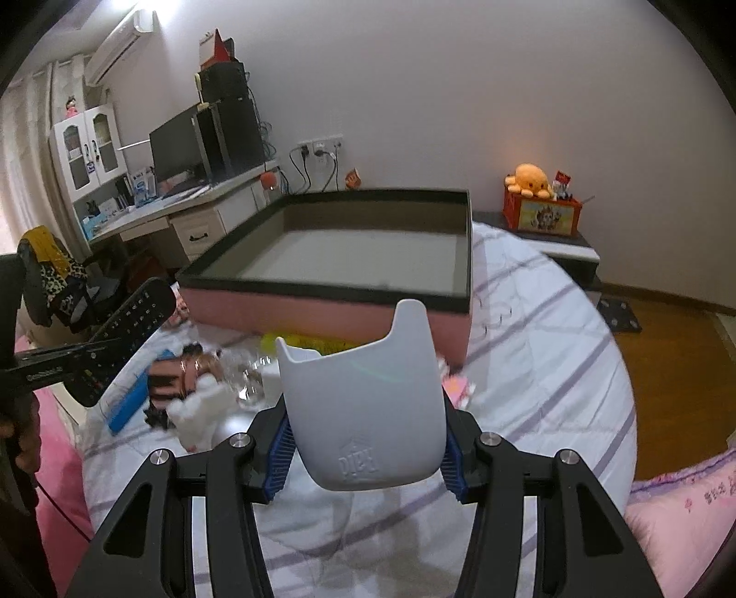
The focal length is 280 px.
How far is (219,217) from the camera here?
926 millimetres

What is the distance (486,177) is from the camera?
1.06m

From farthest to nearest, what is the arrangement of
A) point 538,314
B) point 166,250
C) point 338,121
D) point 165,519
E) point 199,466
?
point 166,250, point 338,121, point 538,314, point 199,466, point 165,519

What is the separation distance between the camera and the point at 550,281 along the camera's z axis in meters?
0.24

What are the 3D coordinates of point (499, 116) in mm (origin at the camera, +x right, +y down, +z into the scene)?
(570, -824, 864)

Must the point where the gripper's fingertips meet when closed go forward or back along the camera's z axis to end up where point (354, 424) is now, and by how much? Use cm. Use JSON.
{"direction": "back", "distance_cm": 5.0}

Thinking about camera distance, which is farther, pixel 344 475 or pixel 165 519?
pixel 344 475

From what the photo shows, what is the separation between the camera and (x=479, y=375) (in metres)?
0.18

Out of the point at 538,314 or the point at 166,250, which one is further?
the point at 166,250

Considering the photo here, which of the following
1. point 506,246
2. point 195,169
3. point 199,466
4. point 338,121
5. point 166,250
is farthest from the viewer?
point 166,250

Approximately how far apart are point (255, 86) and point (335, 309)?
1.45m

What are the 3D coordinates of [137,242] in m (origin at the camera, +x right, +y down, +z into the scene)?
(-1.827, -0.589, 1.708)

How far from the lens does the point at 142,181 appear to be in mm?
1413

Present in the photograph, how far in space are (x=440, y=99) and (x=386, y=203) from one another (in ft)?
3.14

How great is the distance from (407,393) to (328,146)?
1.34 meters

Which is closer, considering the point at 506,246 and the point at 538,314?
the point at 538,314

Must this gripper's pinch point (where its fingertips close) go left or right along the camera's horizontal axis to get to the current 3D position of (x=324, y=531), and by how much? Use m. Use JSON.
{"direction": "left", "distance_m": 0.020}

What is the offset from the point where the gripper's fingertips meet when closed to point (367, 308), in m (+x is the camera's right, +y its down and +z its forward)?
(0.002, -0.041, 0.053)

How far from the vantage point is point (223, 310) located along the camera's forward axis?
0.782 feet

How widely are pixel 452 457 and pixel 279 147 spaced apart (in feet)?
4.87

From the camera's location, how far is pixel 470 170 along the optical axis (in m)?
1.07

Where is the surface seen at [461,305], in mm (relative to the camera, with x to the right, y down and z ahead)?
(58, -5, 161)

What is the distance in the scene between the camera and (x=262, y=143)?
1.13 metres

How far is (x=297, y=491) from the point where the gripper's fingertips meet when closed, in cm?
7.2

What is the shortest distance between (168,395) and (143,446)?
57 millimetres

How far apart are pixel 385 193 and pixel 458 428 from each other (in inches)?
13.16

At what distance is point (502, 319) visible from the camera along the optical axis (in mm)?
215
